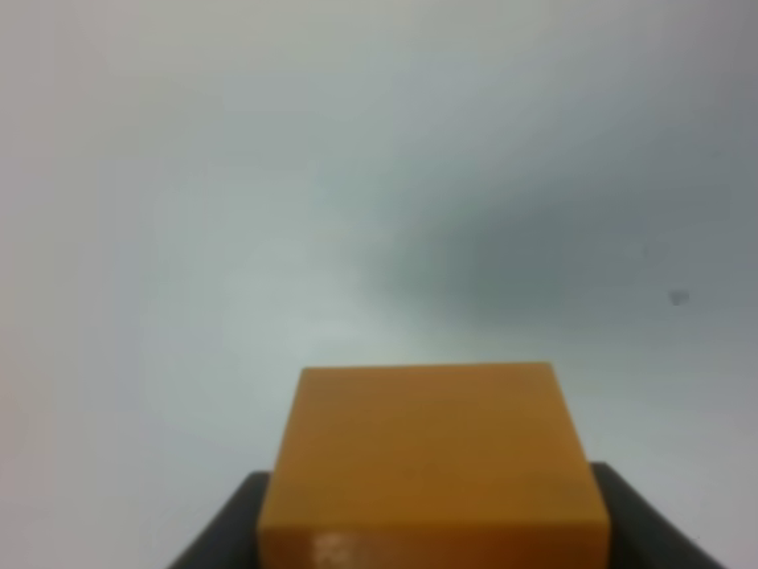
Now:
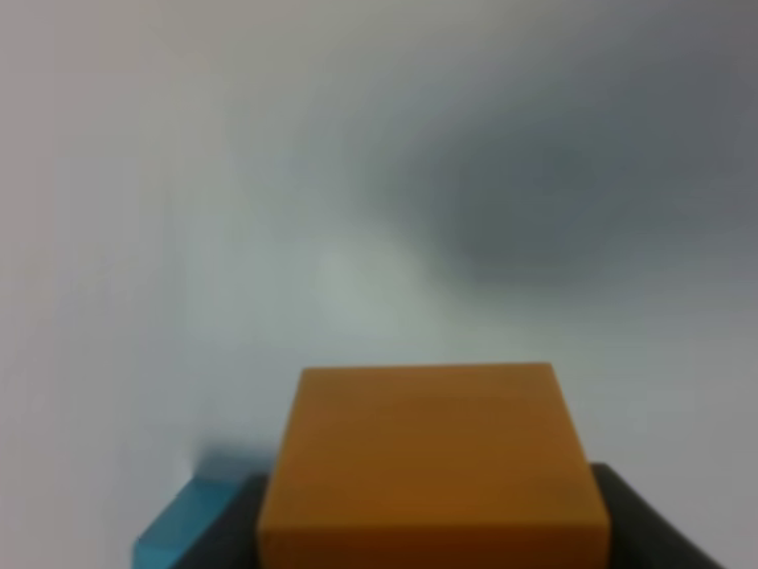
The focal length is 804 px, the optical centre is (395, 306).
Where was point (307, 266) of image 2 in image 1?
out of view
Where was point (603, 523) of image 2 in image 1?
on the gripper
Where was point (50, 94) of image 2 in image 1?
out of view
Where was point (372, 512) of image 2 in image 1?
moved
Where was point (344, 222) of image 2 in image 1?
out of view
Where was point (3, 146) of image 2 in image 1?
out of view
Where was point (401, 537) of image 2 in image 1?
moved
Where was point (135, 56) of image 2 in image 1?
out of view
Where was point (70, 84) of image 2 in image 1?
out of view
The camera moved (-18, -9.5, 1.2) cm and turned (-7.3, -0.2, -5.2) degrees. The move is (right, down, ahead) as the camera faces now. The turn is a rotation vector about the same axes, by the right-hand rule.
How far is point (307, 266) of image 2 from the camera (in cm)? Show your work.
Same point in image 1: out of view, so can't triangulate
Depth by eye: about 21.3 cm
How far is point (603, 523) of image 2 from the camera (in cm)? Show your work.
Same point in image 1: it moves with the camera, so can't triangulate
Depth by eye: about 10.4 cm
